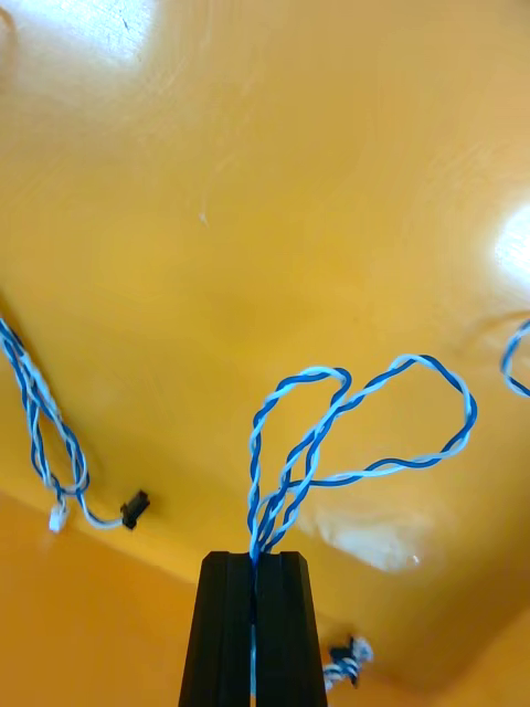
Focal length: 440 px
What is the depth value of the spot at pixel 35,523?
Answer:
15.8 centimeters
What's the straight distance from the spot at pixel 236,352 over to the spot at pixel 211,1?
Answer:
9.0 centimeters
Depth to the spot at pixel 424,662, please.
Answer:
17.0 centimeters
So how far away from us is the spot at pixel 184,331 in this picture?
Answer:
13.2 centimeters
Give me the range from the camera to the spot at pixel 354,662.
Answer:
17.1 centimeters
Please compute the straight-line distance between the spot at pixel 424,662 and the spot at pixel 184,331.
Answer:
16.0 centimeters
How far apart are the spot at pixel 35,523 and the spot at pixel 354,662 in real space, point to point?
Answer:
13.5 centimeters
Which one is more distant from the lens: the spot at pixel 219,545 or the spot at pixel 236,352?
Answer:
the spot at pixel 219,545
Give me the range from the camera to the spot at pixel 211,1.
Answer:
10.4 centimeters
